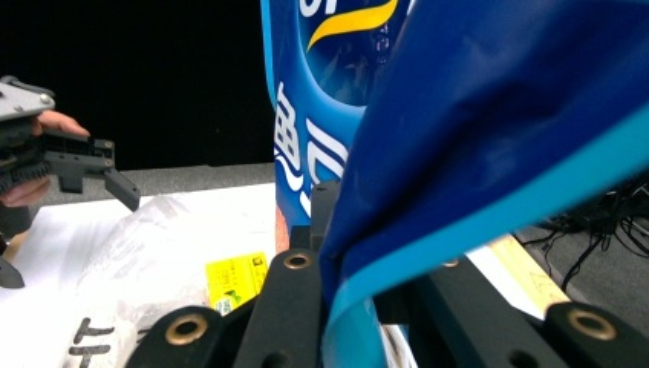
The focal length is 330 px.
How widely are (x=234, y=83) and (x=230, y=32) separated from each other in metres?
0.16

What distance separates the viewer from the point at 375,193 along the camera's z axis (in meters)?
0.06

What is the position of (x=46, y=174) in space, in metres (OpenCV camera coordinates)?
(-0.225, -0.008, 0.268)

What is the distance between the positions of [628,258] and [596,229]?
0.14 m

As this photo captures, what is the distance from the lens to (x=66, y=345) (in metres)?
0.24

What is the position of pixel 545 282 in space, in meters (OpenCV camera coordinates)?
(0.252, 0.112, 0.375)

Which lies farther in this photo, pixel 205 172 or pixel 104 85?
pixel 205 172

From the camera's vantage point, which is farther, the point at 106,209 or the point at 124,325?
the point at 106,209

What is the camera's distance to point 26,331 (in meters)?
0.28

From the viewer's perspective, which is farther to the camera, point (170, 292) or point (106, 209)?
point (106, 209)

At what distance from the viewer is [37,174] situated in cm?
26.4

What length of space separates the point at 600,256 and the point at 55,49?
197.3 cm

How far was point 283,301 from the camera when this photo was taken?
0.06 meters

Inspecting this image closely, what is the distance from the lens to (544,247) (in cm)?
132.3

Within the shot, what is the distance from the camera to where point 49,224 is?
14.40 inches

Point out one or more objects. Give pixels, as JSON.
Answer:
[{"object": "blue snack bag", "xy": [476, 124]}]

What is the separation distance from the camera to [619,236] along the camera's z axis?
4.505ft

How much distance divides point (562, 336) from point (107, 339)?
0.976 ft
